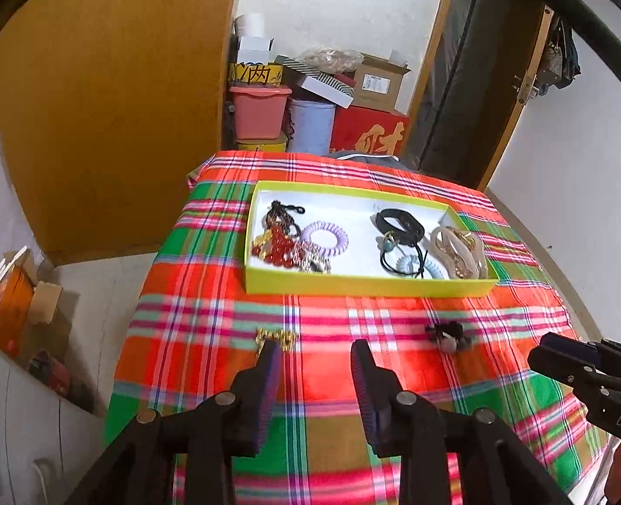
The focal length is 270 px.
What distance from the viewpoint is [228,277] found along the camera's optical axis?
24.3 cm

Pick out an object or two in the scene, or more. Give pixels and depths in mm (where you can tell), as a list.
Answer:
- yellow-rimmed white tray [364, 285]: 238 mm
- black-and-white hair ornament [447, 334]: 219 mm
- purple coil tie [324, 235]
- pink bin [258, 113]: 867 mm

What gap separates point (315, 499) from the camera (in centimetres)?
11.8

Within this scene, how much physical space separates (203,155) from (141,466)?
2.599 feet

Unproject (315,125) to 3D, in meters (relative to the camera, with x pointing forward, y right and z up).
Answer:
(1.013, 0.019, 0.519)

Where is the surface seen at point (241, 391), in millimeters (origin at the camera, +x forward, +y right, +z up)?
(81, -24, -47)

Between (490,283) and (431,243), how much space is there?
0.306 feet

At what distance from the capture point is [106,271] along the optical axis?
2.628 ft

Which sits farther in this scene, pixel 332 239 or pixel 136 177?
pixel 136 177

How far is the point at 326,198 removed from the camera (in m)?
0.345

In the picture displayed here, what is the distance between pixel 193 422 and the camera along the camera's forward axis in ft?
0.206

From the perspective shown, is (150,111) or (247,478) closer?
(247,478)

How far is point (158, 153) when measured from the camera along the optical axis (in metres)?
0.649

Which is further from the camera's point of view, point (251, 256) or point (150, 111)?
point (150, 111)

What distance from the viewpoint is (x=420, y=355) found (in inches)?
8.33

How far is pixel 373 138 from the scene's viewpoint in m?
1.201

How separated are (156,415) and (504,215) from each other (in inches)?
89.12

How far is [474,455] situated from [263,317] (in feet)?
0.630
